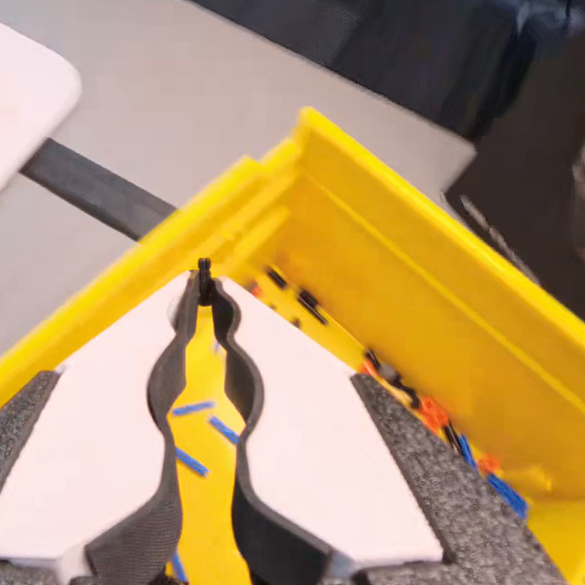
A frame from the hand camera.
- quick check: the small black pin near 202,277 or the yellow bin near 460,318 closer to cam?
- The small black pin.
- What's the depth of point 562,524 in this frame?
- 23.6 centimeters.
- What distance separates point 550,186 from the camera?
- 26.8 centimeters.
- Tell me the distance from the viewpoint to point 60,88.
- 29.8 centimeters.
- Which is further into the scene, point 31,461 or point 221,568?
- Point 221,568.
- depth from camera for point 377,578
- 6.2 centimeters.
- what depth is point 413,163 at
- 33.7 centimeters.
